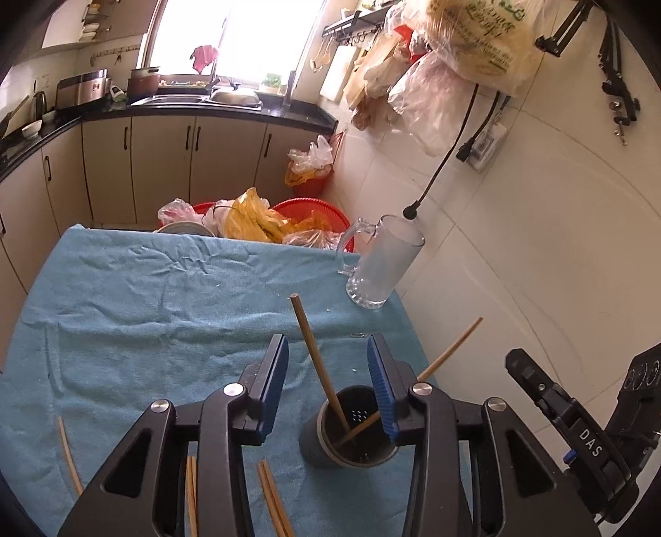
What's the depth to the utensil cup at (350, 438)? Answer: It's about 21.6 centimeters away.
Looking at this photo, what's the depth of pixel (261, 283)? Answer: About 40.4 centimeters.
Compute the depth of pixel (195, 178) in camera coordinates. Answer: I'd estimate 115.8 centimeters.
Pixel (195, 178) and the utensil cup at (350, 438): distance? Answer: roughly 137.6 centimeters
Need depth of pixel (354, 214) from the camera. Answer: About 93.2 centimeters from the camera.
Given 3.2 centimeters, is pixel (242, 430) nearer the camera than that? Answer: No.
